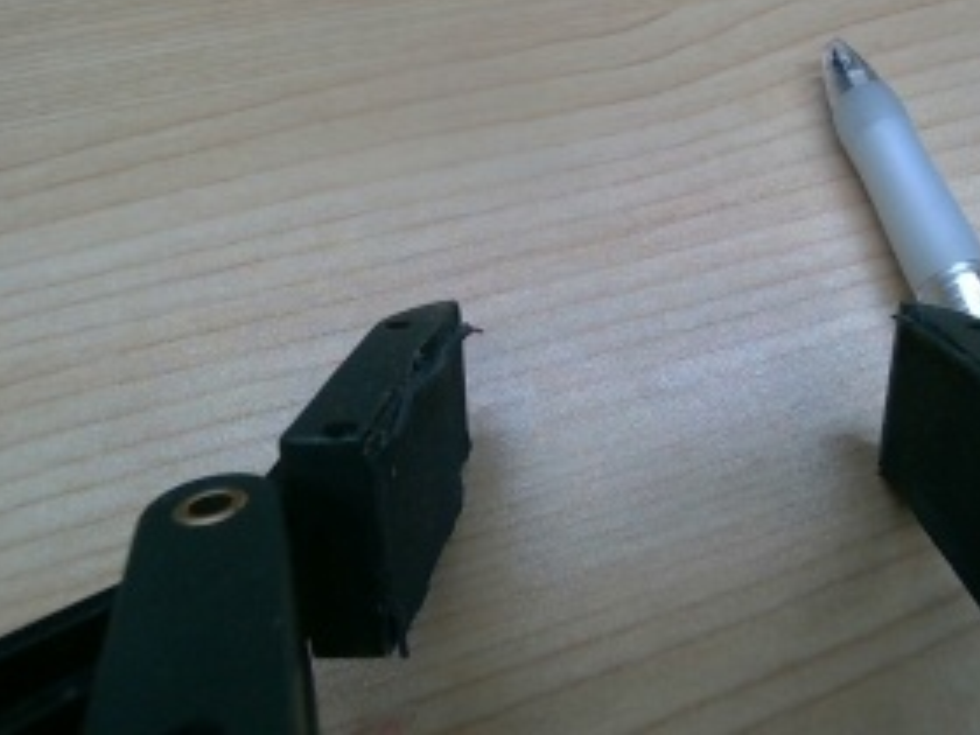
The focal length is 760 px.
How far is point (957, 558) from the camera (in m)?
0.08
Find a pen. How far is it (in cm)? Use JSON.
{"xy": [943, 264], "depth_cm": 11.2}
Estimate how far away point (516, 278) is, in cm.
12.2
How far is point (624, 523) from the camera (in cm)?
10.2
